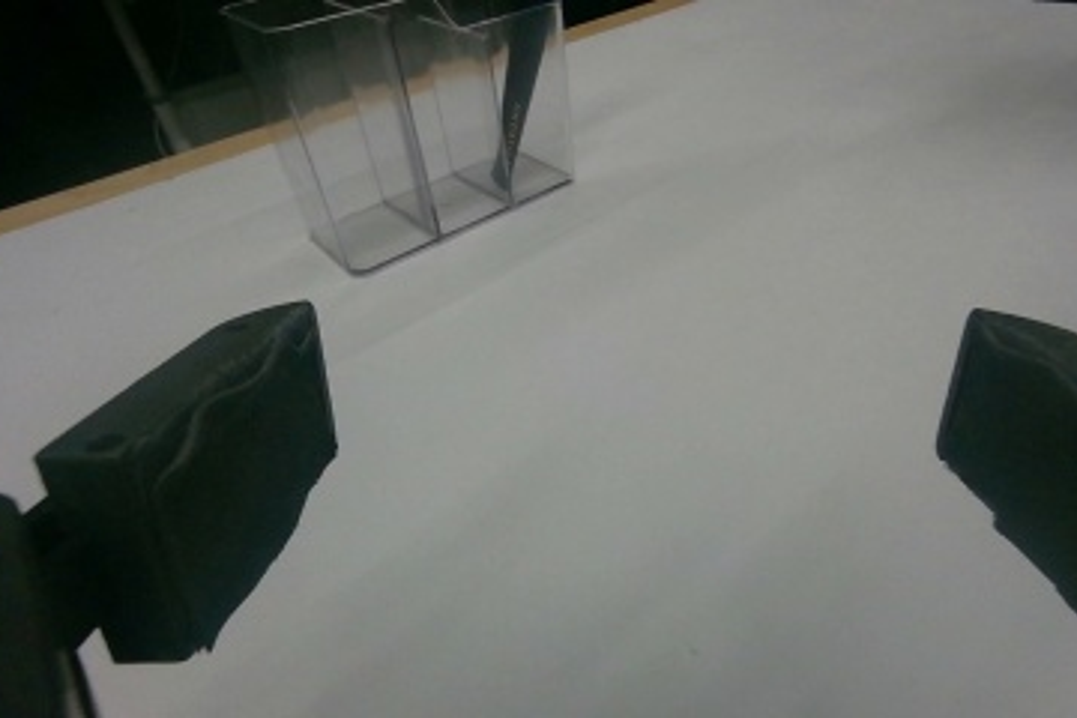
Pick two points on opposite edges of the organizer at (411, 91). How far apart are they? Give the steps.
Physical span ≈ 13.1 cm
Opposite edges: (279, 146), (560, 36)
Span in pixels = √((560 − 279)² + (146 − 36)²) = 302 px
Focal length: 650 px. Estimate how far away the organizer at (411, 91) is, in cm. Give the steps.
Distance = focal length × physical span ÷ span in pixels = 650 × 13.1 ÷ 302 = 28.2 cm
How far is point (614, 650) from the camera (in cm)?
15.3
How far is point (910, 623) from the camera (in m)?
0.153
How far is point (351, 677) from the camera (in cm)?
15.3
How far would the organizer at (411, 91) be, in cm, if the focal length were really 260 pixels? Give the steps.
Distance = focal length × physical span ÷ span in pixels = 260 × 13.1 ÷ 302 = 11.3 cm
